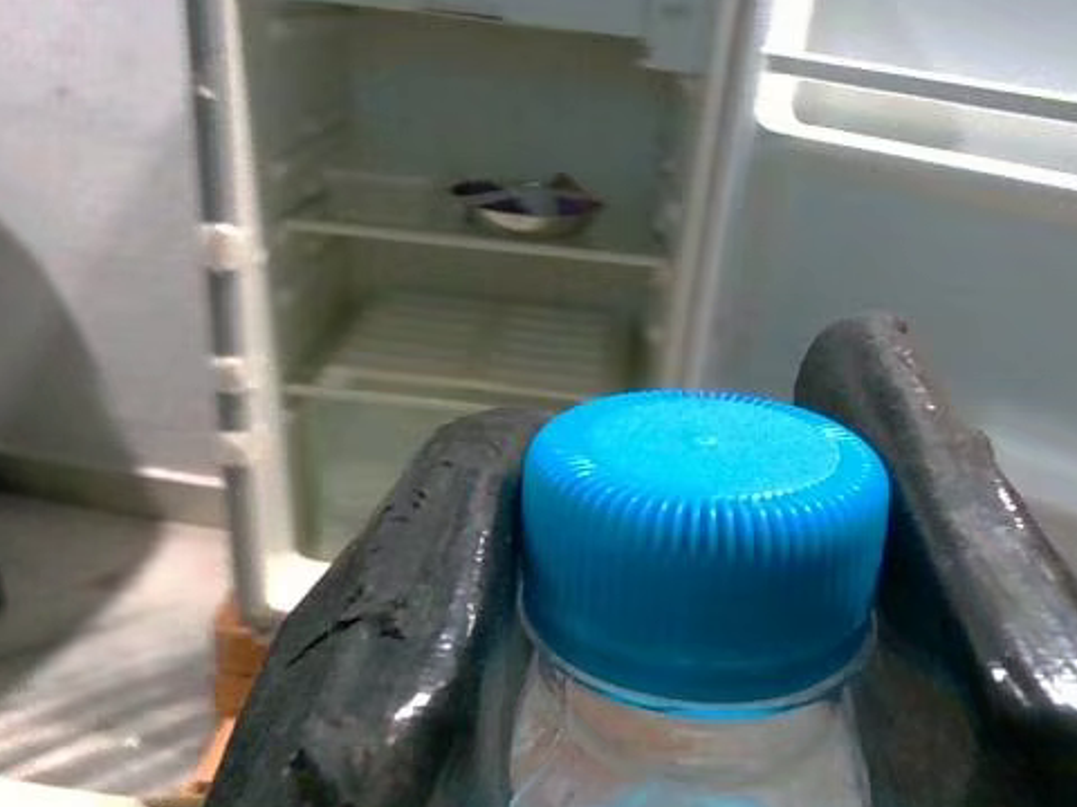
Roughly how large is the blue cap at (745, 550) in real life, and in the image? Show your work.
Real size ≈ 2.8 cm
Edges: (526, 535), (877, 560)
Apparent size = √((877 − 526)² + (560 − 535)²) = 352 px
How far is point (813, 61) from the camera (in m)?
0.585
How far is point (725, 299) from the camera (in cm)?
65.8
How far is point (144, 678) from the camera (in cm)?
113.8
